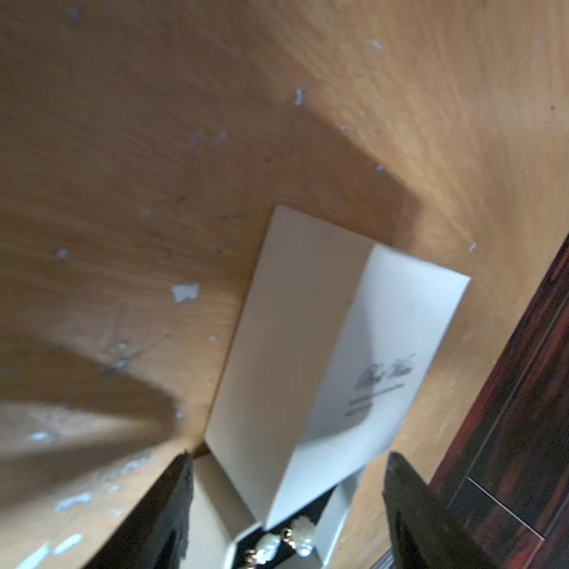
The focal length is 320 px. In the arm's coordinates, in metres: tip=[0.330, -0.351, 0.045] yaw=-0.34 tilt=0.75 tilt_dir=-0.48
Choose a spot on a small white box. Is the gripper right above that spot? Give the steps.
Small white box: pixel (348, 311)
Where the gripper would land: (276, 464)
Error right in the picture ~ 0.018 m
Error up in the picture ~ 0.048 m
Picture right, in the arm's axes = (cos(yaw), sin(yaw)) = (cos(-0.34), sin(-0.34)) = (0.943, -0.333)
Picture up, in the arm's axes = (-sin(yaw), cos(yaw)) = (0.333, 0.943)
Move = error right * picture right + error up * picture up = 0.018 * (0.943, -0.333) + 0.048 * (0.333, 0.943) = (0.033, 0.039) m
Target = tip + move = (0.330, -0.351) + (0.033, 0.039) = (0.363, -0.312) m
Distance to move = sqrt(0.033**2 + 0.039**2) = 0.051 m
Lined up (within 0.02 m)? 0.051 >= 0.02, so no
